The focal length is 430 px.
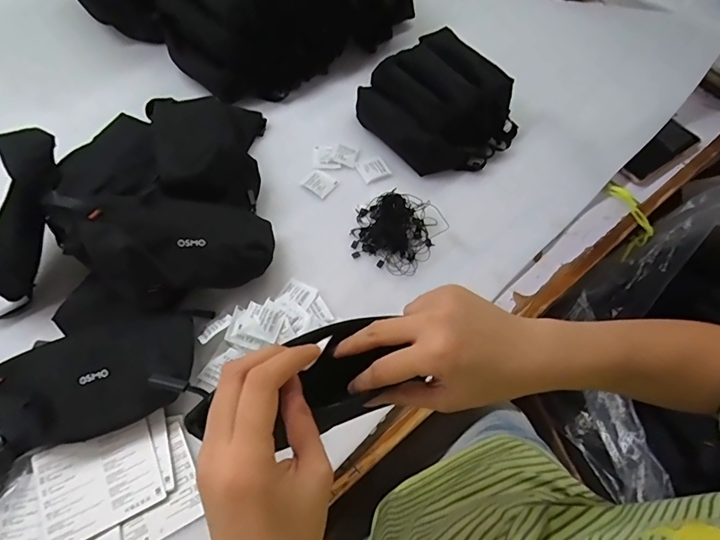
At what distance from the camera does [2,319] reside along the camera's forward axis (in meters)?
0.466

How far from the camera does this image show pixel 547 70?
917 millimetres

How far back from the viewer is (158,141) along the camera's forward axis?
0.509 metres

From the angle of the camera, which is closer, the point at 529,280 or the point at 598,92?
the point at 529,280

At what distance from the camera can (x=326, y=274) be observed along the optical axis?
1.715 feet

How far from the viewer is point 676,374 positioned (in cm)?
30.8

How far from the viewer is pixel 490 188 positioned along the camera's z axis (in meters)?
0.604

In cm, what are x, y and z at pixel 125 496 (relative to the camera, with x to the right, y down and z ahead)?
(-21.3, 20.6, 39.0)

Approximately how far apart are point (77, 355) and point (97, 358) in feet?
0.066

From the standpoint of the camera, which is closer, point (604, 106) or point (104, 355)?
point (104, 355)

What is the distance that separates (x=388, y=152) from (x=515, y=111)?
0.209 meters

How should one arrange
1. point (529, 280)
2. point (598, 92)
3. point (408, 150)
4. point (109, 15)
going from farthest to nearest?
point (598, 92) > point (109, 15) > point (408, 150) > point (529, 280)

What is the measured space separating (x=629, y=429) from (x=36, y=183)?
2.500 ft

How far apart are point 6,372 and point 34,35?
2.045ft

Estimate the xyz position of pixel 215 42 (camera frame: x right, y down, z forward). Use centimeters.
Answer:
(-20.0, -31.5, 59.0)

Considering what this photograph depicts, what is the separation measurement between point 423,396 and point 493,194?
39.5 centimetres

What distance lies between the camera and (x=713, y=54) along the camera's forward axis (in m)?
0.698

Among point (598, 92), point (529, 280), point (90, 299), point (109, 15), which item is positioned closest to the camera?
point (90, 299)

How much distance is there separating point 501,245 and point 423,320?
336 mm

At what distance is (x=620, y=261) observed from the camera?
0.667m

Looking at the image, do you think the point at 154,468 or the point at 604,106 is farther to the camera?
the point at 604,106

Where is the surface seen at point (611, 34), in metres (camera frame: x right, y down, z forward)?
(0.472, -0.443, 0.792)

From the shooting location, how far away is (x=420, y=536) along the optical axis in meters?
0.371
